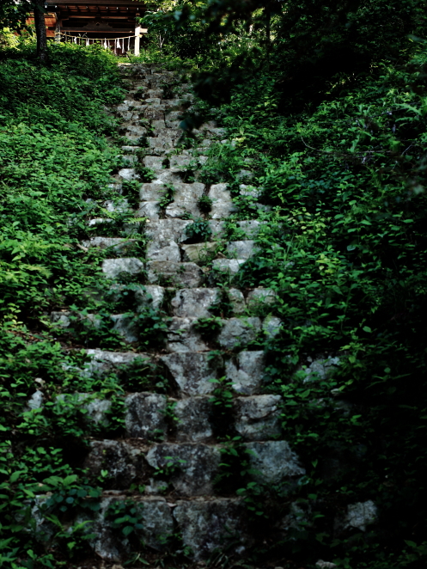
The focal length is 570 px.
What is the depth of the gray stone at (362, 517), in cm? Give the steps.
Edge pixels: (344, 517), (377, 517)
True span ≈ 21.7 cm
Span in pixels = 377 - 344 = 33 px
Depth = focal length · true span / span in pixels = 570 · 21.7 / 33 = 374.8 cm
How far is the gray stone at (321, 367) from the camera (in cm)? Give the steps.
Edge pixels: (302, 370), (339, 362)
True span ≈ 31.8 cm
Span in pixels = √((339 - 302)² + (370 - 362)²) = 38 px
Depth = focal length · true span / span in pixels = 570 · 31.8 / 38 = 477.0 cm
